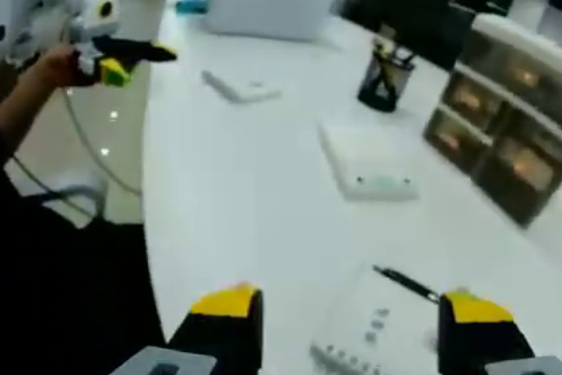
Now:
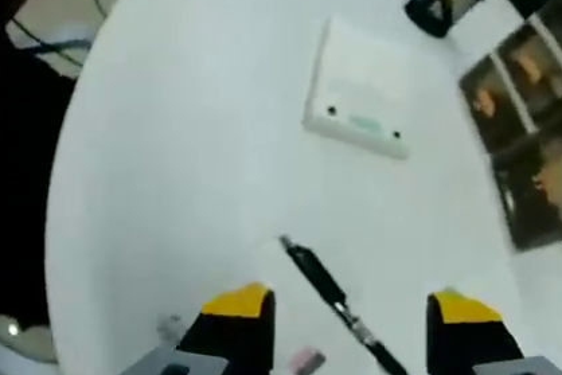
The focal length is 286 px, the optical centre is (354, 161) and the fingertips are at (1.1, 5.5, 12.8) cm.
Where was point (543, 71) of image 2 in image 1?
[480, 98]
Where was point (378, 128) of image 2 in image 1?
[393, 181]
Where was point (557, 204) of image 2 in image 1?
[531, 183]
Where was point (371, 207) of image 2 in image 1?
[413, 234]
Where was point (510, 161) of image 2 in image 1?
[485, 172]
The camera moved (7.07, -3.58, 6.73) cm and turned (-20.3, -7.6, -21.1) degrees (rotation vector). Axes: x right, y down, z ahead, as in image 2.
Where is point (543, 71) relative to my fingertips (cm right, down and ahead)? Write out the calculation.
Same point in image 1: (480, 98)
Lens distortion: too large to triangulate
Estimated depth ≈ 23.1 cm
Right of the camera ≈ 19.0 cm
Down from the camera ≈ -9.0 cm
From the fingertips = (right, down, depth) - fingertips = (19.0, -9.0, 23.1) - (1.1, 5.5, 12.8) = (17.9, -14.5, 10.3) cm
Would closing now pinch that exact spot? no
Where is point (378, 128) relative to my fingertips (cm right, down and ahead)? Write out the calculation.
Same point in image 1: (393, 181)
Lens distortion: small
With the camera's turn undone = (393, 181) rotated by (20.3, 7.6, 21.1) degrees = (443, 100)
Shift in x = 443 - 378 = 65 px
Pixels from centre = 443 - 354 = 89 px
Depth = (focal length · move right - pixels from centre · move ahead) / shift = (286 · 7.07 - 89 · 6.73) / 65 = (2022.02 - 598.97) / 65 = 1423.05 / 65 = 21.9 cm
Right of the camera = (x - centre x) · depth / focal length = (378 - 354) · 21.9 / 286 = 1.8 cm
Down from the camera = (y - centre y) · depth / focal length = (128 - 161) · 21.9 / 286 = -2.5 cm
From the fingertips = (right, down, depth) - fingertips = (1.8, -2.5, 21.9) - (1.1, 5.5, 12.8) = (0.7, -8.0, 9.1) cm
Would closing now pinch that exact spot? no
